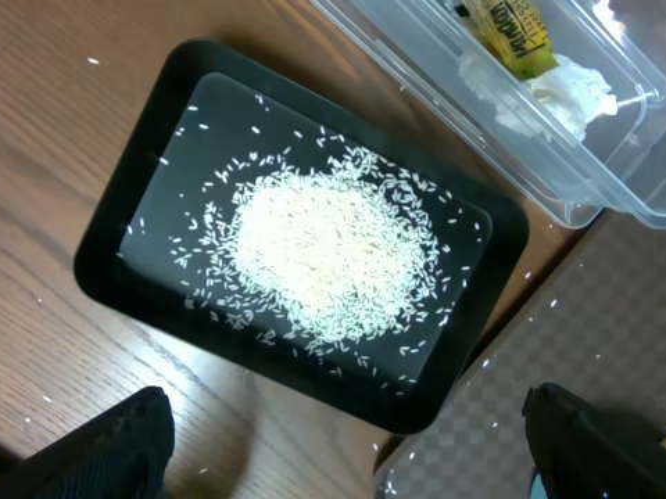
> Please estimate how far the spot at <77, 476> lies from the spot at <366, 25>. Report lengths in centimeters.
34 cm
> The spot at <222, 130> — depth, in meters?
0.33 m
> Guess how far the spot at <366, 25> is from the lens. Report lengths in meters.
0.33 m
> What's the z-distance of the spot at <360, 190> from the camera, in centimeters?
34 cm
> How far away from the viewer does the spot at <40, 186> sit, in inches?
13 in
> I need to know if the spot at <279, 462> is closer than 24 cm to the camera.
no
